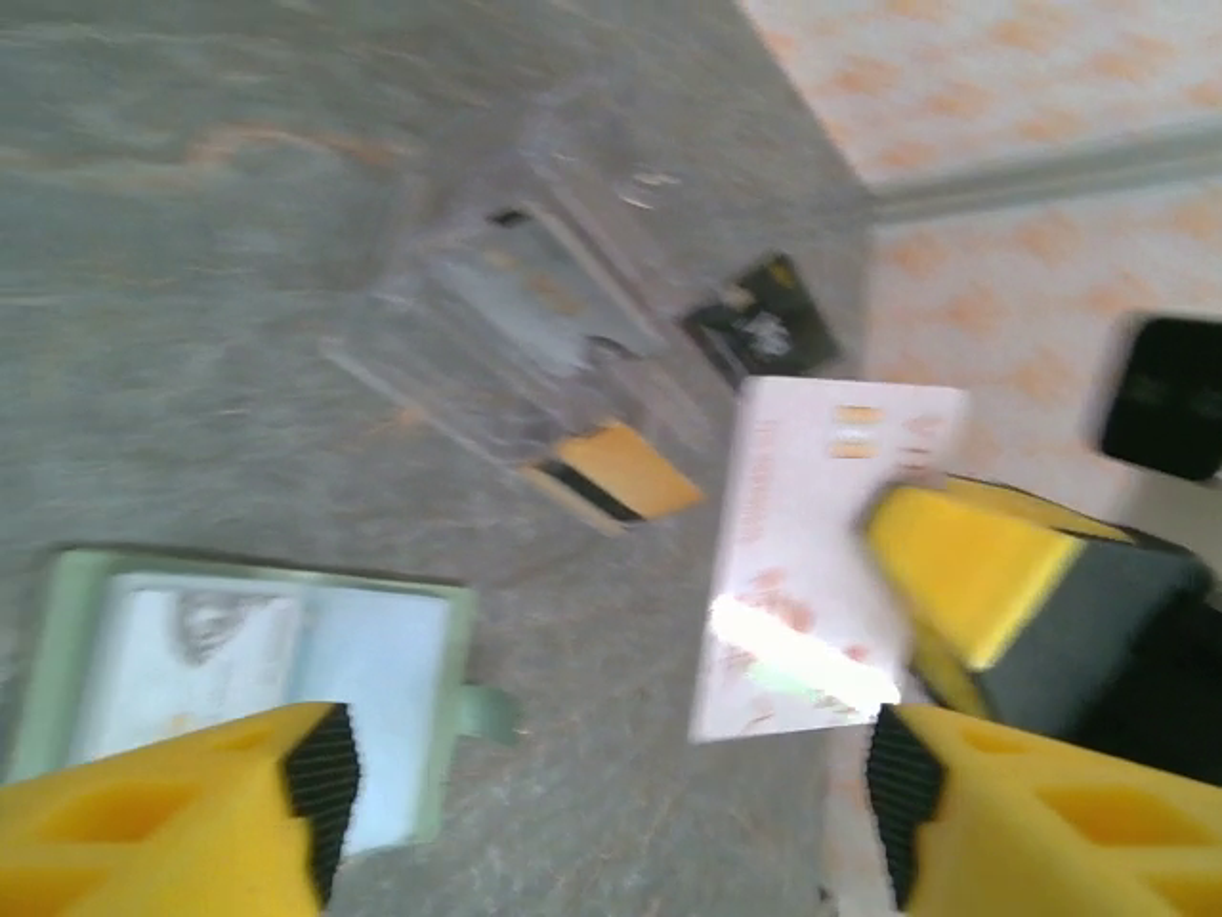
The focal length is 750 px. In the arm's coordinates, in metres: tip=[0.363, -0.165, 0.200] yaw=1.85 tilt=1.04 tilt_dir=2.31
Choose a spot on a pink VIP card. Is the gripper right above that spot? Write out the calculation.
Pink VIP card: at (804, 631)
Where the gripper would land: (32, 576)
Gap right in the image ≈ 0.091 m
Gap up in the image ≈ -0.010 m
Image right, in the arm's axes = (cos(yaw), sin(yaw)) = (cos(1.85), sin(1.85)) = (-0.276, 0.961)
Image up, in the arm's axes = (-sin(yaw), cos(yaw)) = (-0.961, -0.276)
Move = gap right × image right + gap up × image up = 0.091 × (-0.276, 0.961) + (-0.010) × (-0.961, -0.276) = (-0.016, 0.090) m
New position = tip + move = (0.363, -0.165) + (-0.016, 0.090) = (0.347, -0.075) m
Distance to move = √((-0.016)² + 0.090²) = 0.091 m
Lined up (within 0.02 m)? 0.091 ≥ 0.02, so no
